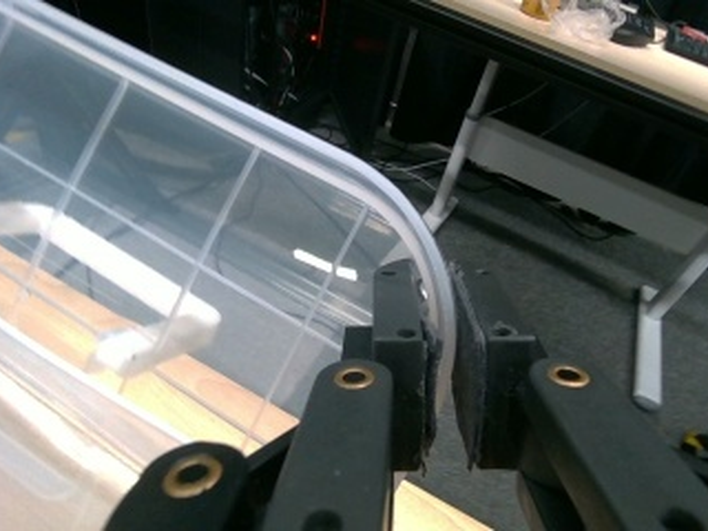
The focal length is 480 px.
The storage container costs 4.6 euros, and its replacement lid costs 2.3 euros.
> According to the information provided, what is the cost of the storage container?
The storage container costs 4.6 euros.
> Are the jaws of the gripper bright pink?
No, the jaws of the gripper are black.
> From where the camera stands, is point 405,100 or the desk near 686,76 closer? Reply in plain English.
The desk near 686,76 is closest.
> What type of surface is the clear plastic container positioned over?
The clear container is positioned over a light wood-coloured surface.
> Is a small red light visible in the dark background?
Yes, a small red light is visible in the dark area near the top of the photo.
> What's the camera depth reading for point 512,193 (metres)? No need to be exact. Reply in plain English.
Point 512,193 sits about 1.8 metres away.
